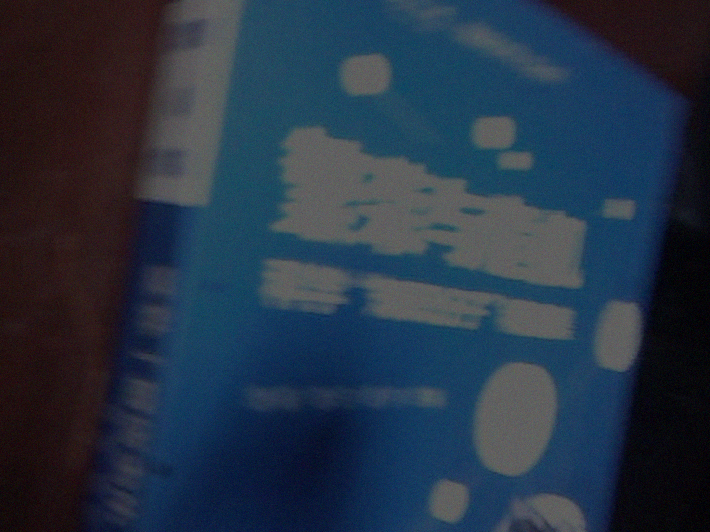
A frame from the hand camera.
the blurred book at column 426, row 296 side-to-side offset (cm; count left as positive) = -3.4
